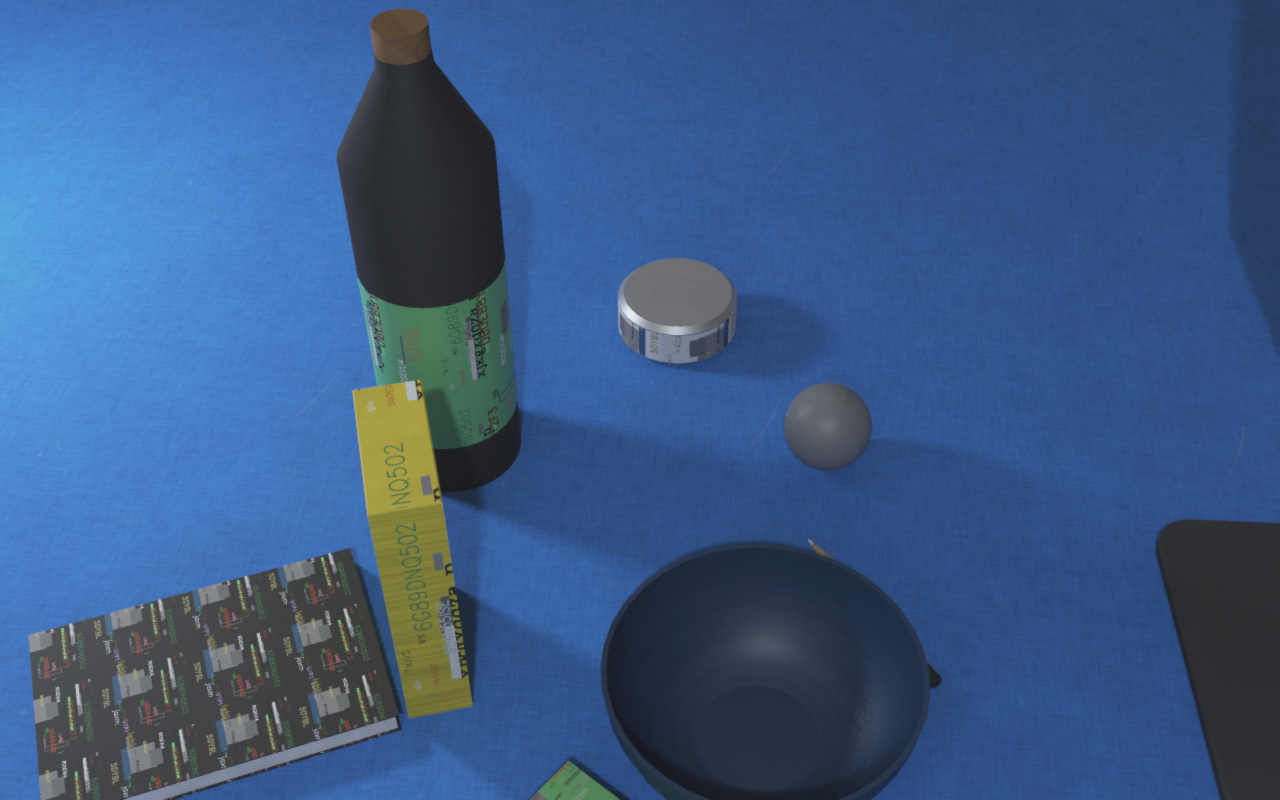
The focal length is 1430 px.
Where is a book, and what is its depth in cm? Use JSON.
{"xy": [209, 685], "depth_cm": 79.7}
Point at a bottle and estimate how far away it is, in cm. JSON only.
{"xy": [432, 251], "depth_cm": 78.8}
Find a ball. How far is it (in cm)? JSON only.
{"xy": [828, 426], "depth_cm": 89.6}
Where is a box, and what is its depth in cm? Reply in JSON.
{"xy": [412, 546], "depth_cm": 70.1}
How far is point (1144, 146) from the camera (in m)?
1.206
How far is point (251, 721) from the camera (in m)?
0.780
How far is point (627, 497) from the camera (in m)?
0.918
